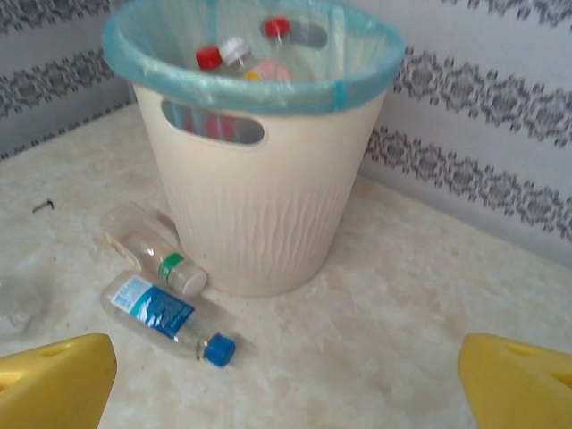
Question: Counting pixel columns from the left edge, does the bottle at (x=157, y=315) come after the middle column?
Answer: no

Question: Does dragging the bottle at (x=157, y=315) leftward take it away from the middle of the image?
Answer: yes

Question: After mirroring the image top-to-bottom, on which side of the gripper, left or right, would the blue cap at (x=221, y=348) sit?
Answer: left

